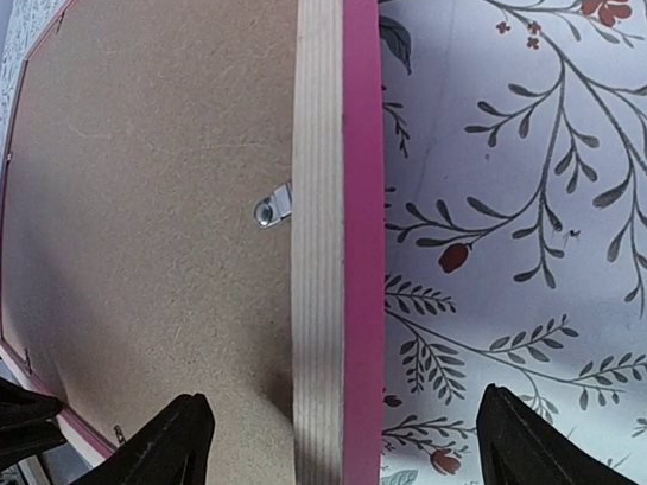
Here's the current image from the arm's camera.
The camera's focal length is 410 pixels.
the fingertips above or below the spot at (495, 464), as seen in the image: above
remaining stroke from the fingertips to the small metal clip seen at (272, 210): 4 centimeters
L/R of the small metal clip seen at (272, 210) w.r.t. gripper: left
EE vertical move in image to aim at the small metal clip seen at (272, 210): up
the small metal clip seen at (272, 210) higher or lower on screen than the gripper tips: higher
